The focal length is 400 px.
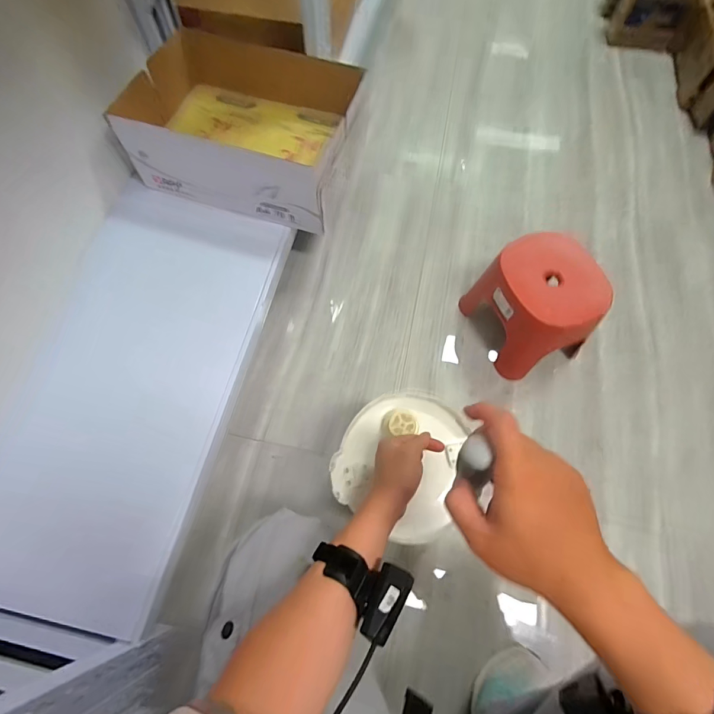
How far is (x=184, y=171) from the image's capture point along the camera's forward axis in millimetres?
853

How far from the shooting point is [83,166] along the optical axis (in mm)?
803

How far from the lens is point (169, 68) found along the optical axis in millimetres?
885

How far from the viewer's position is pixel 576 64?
1.417 m

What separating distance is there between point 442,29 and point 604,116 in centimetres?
66.2

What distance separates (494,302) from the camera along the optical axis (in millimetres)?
816

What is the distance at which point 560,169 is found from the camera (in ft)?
3.852

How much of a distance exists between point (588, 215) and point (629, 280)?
223mm

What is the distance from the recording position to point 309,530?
1.746 ft

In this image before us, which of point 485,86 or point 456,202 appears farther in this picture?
point 485,86

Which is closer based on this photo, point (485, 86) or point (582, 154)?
point (582, 154)

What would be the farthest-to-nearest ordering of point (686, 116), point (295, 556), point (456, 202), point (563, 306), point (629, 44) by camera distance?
point (629, 44) → point (686, 116) → point (456, 202) → point (563, 306) → point (295, 556)

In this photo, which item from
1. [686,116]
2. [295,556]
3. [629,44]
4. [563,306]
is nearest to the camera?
[295,556]

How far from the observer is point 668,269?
1.060 m

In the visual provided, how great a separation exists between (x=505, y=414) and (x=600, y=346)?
787mm

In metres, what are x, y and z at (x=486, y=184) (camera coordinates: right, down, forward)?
(0.370, -0.494, 1.141)

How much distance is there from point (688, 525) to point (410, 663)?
23.67 inches

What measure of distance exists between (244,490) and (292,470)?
0.099 metres

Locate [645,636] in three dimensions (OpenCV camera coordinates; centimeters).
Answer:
(17.9, 17.3, 24.7)

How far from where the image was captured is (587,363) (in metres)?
0.915

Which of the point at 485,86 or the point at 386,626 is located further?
the point at 485,86

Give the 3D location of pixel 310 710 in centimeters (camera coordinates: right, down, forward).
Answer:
(-4.1, 30.8, 34.8)

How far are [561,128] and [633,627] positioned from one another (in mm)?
1432
